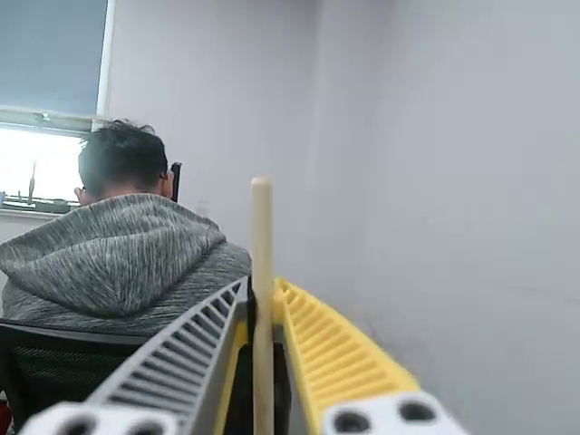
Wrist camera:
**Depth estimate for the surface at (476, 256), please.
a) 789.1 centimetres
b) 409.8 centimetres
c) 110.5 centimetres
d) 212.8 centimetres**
c) 110.5 centimetres

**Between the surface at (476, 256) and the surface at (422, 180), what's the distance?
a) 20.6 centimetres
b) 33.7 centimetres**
b) 33.7 centimetres

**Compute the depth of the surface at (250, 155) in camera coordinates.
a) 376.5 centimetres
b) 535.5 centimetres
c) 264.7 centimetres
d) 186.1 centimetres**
d) 186.1 centimetres

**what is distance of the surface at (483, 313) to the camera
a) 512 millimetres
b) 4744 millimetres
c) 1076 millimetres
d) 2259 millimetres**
c) 1076 millimetres

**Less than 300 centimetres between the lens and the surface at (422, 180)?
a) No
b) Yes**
b) Yes

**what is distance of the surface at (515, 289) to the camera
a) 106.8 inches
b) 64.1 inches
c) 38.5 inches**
c) 38.5 inches

